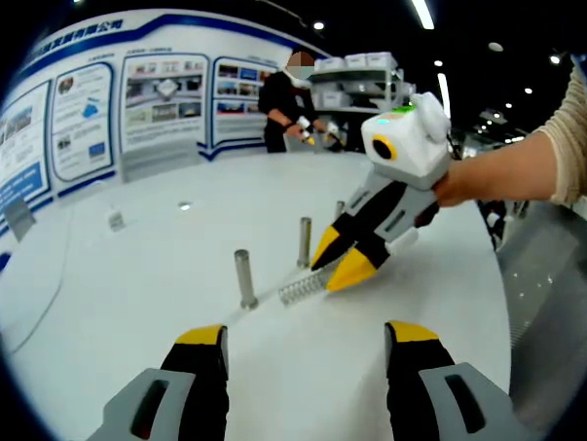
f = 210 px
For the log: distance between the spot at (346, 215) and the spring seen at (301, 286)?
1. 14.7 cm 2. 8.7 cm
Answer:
2. 8.7 cm
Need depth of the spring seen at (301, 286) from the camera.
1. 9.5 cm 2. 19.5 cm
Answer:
2. 19.5 cm
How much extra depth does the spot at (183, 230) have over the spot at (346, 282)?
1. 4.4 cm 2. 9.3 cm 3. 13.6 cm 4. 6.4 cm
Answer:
3. 13.6 cm
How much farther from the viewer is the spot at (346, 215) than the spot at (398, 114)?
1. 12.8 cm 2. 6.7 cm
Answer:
2. 6.7 cm
